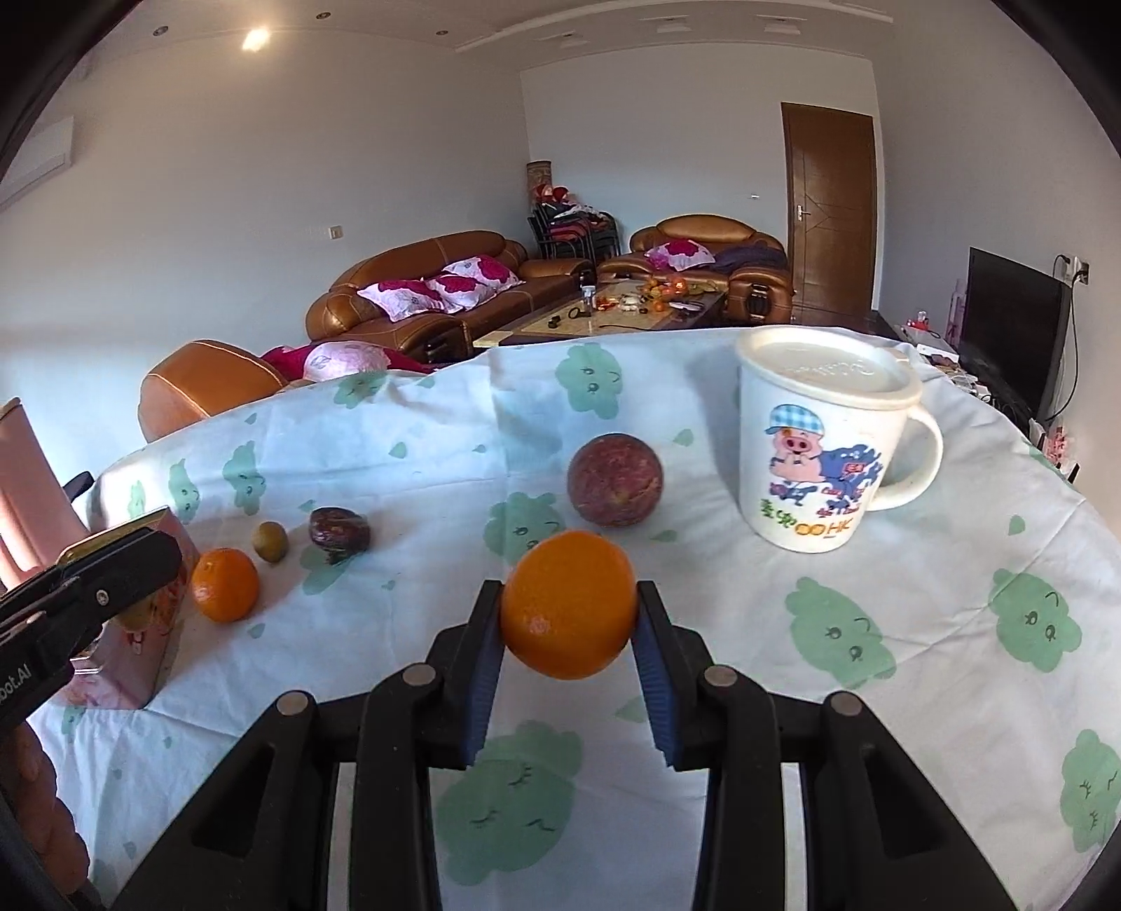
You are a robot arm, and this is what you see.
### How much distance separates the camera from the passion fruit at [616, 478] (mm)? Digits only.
210

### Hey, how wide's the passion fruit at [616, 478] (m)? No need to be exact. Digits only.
0.05

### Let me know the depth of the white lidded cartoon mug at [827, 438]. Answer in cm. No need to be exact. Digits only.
16

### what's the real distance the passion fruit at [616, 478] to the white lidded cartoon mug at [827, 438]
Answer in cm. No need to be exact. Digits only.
10

